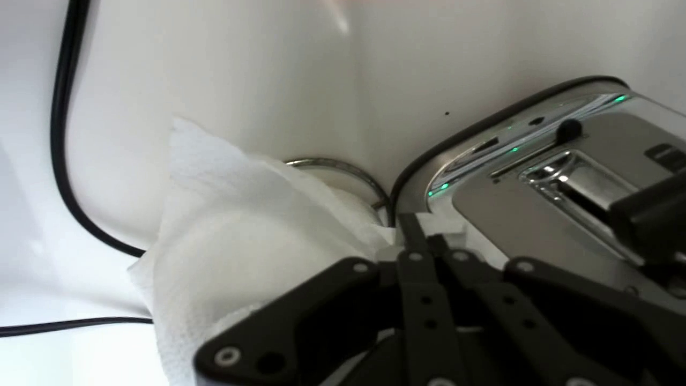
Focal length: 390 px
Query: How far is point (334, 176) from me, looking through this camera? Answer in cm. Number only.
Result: 26.1
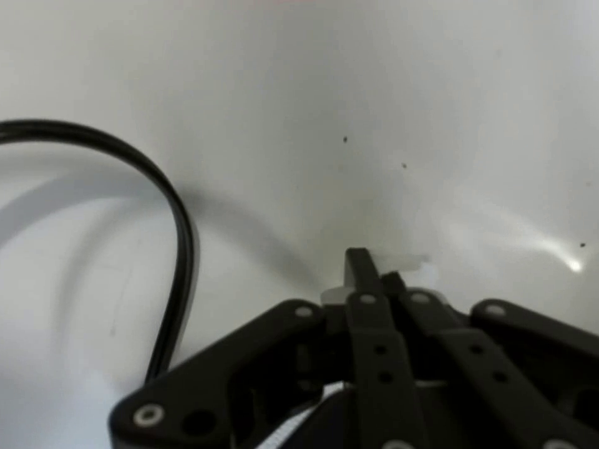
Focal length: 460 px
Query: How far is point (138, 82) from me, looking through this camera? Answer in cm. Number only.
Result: 14.2
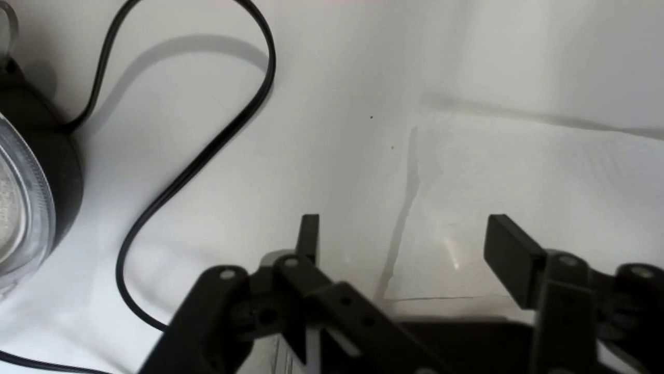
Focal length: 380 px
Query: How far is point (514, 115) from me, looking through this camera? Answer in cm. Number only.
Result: 26.0
